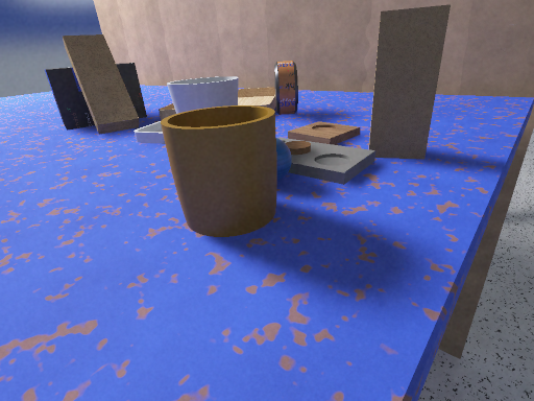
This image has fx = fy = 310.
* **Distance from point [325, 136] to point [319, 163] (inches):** 3.4 inches
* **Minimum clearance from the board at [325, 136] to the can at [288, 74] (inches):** 3.4 inches
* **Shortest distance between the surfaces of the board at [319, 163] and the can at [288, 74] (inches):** 6.2 inches
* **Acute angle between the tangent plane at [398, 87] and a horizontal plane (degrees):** 90°
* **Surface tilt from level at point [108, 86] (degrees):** 47°
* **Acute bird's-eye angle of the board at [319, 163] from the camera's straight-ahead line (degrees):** 50°
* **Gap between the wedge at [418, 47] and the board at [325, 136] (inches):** 1.4 inches
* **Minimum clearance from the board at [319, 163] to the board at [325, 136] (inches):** 0.9 inches
